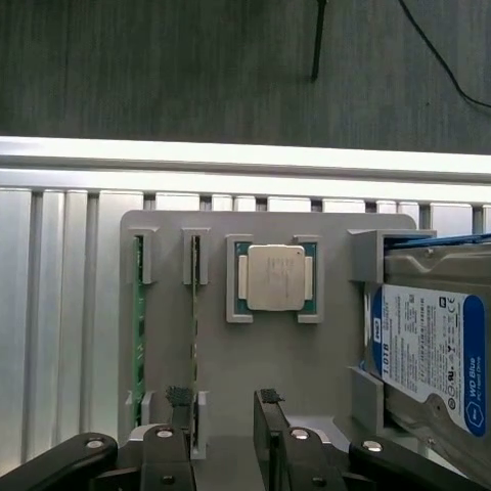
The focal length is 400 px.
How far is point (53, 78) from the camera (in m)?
1.118
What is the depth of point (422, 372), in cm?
20.5
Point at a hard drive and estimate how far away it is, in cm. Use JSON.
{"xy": [448, 324], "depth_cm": 18.5}
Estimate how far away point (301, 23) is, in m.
1.158
